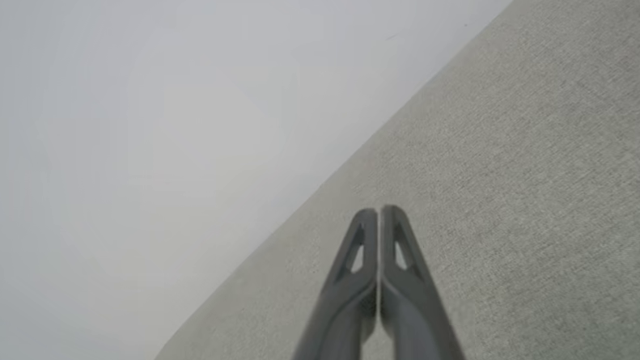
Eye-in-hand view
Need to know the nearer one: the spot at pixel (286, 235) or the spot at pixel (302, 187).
the spot at pixel (286, 235)
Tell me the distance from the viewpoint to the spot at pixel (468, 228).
22.7 centimeters
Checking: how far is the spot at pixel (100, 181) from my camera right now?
63.9 centimeters
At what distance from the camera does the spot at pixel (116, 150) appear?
61.9 centimeters
